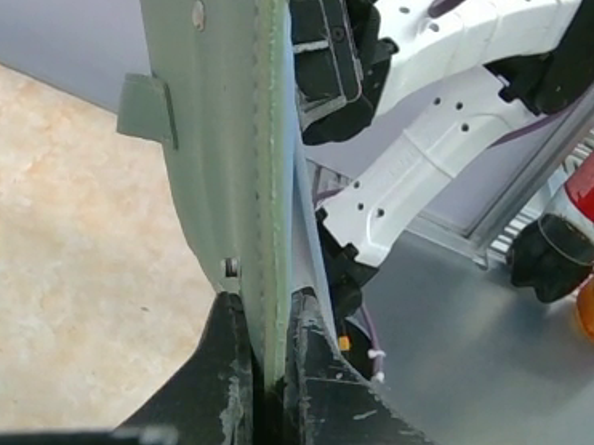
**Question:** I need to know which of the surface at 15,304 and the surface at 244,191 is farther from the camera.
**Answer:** surface at 15,304

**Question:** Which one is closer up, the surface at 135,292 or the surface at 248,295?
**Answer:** surface at 248,295

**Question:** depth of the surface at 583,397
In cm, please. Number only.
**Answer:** 86.1

